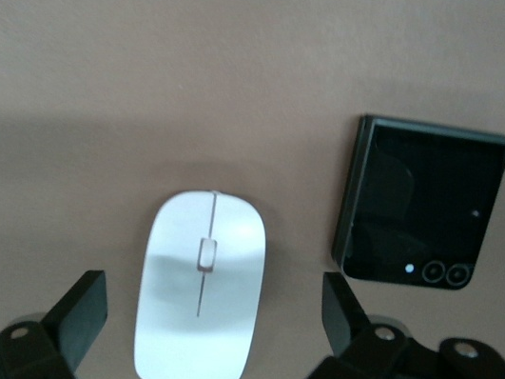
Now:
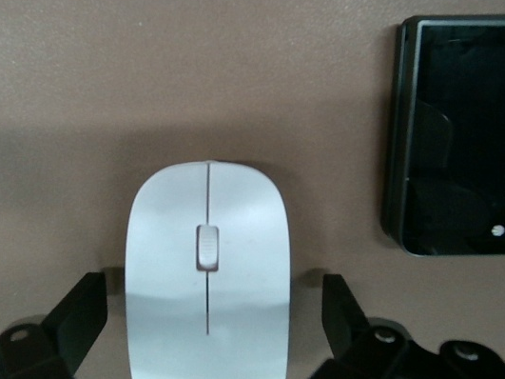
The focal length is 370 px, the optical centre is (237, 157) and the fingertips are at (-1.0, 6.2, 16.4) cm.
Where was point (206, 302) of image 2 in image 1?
[200, 293]
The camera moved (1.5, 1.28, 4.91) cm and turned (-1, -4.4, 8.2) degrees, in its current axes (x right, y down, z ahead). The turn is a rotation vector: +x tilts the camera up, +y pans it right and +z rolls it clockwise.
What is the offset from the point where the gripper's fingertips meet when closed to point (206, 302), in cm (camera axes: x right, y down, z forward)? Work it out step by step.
In image 1: (200, 293)
Lens distortion: small
Without the rotation = (200, 293) rotated by (1, 4.4, -8.2) degrees = (248, 287)
Disparity in x = 248 - 206 = 42 px
Pixels from centre = 248 - 237 = 11 px
Depth = (focal length * move right - pixels from centre * move ahead) / disparity = (370 * 1.5 - 11 * 4.91) / 42 = (555 - 54.01) / 42 = 500.99 / 42 = 11.9 cm
Right of the camera = (x - centre x) * depth / focal length = (206 - 237) * 11.9 / 370 = -1.0 cm
Down from the camera = (y - centre y) * depth / focal length = (302 - 157) * 11.9 / 370 = 4.7 cm
Offset = (right, down, depth) - fingertips = (-1.0, 4.7, 11.9) - (-1.0, 6.2, 16.4) = (0.0, -1.5, -4.5) cm
Between the fingers? no
